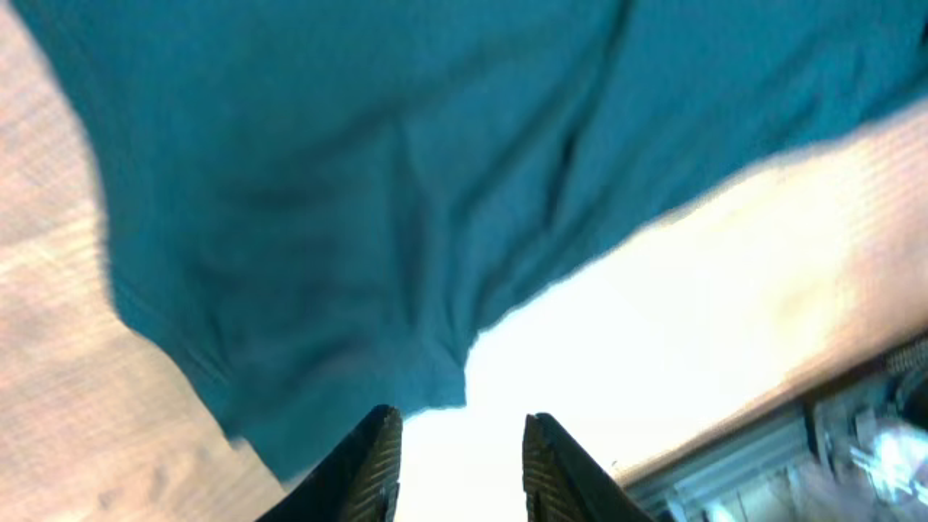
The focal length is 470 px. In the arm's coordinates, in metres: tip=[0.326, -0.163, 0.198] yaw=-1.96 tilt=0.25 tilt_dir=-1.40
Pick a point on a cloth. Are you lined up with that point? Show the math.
Cloth: at (379, 160)
Spot straight below the gripper: (393, 211)
Error right in the image ≈ -0.007 m
Error up in the image ≈ 0.031 m
Image right, in the arm's axes = (cos(yaw), sin(yaw)) = (cos(-1.96), sin(-1.96)) = (-0.379, -0.925)
Image up, in the arm's axes = (-sin(yaw), cos(yaw)) = (0.925, -0.379)
Move = error right × image right + error up × image up = -0.007 × (-0.379, -0.925) + 0.031 × (0.925, -0.379) = (0.031, -0.005) m
New position = tip + move = (0.326, -0.163) + (0.031, -0.005) = (0.357, -0.168) m
Length of the move = √(0.031² + (-0.005)²) = 0.031 m
Lined up (within 0.02 m)? 0.031 ≥ 0.02, so no
